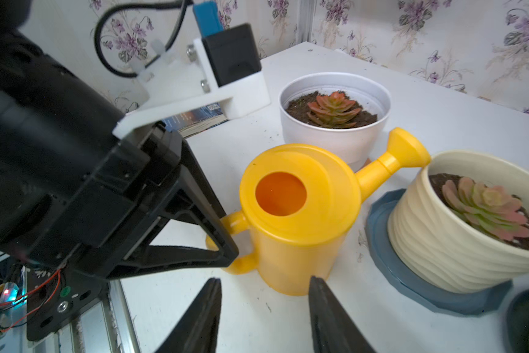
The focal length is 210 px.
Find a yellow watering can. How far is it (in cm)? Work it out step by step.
Pixel: (303, 193)
Endpoints: (262, 152), (349, 229)
Size in the image = sqrt((349 - 262)**2 + (229 - 152)**2) = 116 px
True size ~ 8.8 cm
Distance from the camera = focal length * true size / size in the image = 210 * 8.8 / 116 = 15.9 cm
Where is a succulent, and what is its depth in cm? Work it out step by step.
Pixel: (329, 114)
Endpoints: (311, 110), (361, 110)
Size in the image = 361 - 311 = 50 px
True size ~ 6.2 cm
Distance from the camera = focal length * true size / size in the image = 210 * 6.2 / 50 = 26.0 cm
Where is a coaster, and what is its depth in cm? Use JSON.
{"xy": [443, 301], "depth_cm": 20.4}
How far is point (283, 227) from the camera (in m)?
0.140
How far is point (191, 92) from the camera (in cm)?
12.3
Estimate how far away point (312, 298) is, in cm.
8.2
